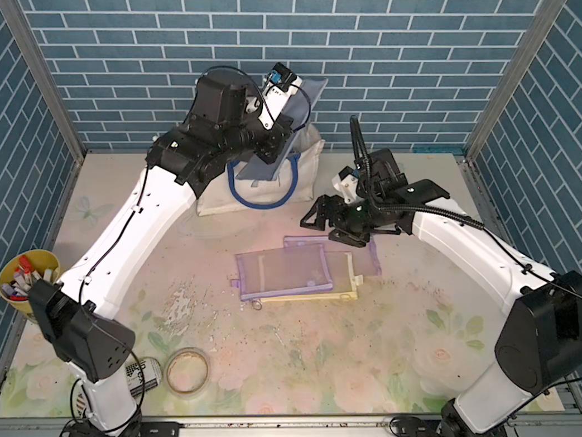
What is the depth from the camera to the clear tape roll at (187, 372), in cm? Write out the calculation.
Edges: (164, 372), (210, 372)
Real size ≈ 9.3 cm
Size in pixels = 210 − 164 = 46 px
Focal length ≈ 410 px
Depth = focal length × real size / size in pixels = 410 × 9.3 / 46 = 82.9 cm
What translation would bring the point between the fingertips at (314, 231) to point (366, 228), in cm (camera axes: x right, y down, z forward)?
7.8, -1.7, -11.1
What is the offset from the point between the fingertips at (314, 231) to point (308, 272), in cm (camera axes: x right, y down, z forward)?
0.0, 11.0, 12.1
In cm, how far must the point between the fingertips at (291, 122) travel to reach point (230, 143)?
18.1
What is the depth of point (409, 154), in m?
1.278
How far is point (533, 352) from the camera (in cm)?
45.5
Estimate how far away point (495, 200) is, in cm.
117.0
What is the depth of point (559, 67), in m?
0.906
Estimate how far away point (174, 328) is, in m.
0.894
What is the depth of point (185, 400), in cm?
79.8
